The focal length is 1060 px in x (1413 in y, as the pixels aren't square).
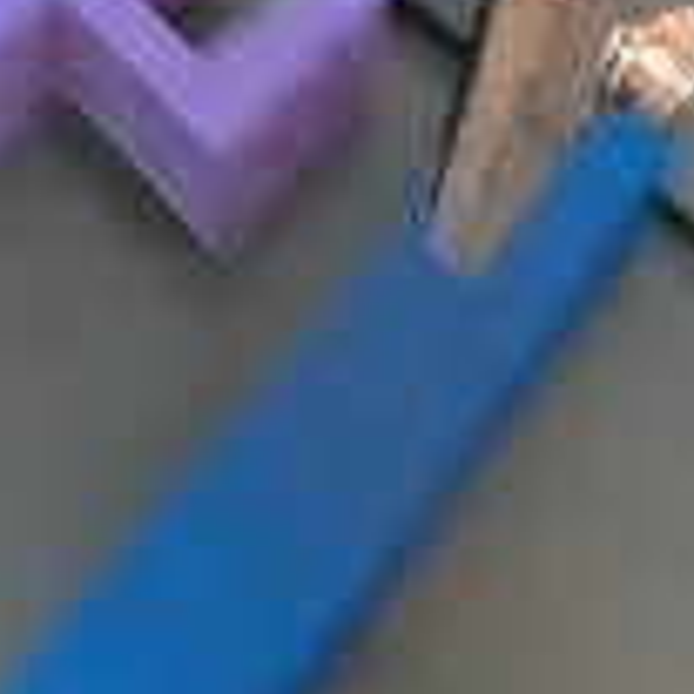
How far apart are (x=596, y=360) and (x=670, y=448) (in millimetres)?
23

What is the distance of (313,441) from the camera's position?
221 mm

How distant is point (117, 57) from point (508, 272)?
0.351ft

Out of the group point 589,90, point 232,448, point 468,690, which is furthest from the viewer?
point 468,690

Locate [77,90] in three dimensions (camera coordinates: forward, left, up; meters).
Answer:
(0.292, 0.077, 0.055)

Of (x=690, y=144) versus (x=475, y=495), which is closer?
(x=475, y=495)

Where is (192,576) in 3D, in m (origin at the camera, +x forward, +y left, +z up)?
(0.206, 0.030, -0.033)

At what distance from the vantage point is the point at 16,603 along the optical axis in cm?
23.6

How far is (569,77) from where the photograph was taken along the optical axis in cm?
12.5

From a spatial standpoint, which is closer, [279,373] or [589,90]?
[589,90]

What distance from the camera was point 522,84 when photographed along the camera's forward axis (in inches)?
5.05

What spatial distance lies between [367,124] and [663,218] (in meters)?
0.082

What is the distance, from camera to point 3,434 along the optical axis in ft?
0.826

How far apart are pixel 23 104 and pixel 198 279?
0.212 ft

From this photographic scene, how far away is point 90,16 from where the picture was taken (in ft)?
0.891

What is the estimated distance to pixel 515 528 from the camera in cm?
26.1

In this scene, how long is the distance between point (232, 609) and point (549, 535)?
0.291 feet

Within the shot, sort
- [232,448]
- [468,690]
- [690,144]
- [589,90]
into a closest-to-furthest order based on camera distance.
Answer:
[589,90] < [232,448] < [468,690] < [690,144]

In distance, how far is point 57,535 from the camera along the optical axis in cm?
24.4

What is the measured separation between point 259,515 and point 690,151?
150mm

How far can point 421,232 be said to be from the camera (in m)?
0.247

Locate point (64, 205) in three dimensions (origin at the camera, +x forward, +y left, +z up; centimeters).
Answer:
(28.3, 7.8, 2.9)
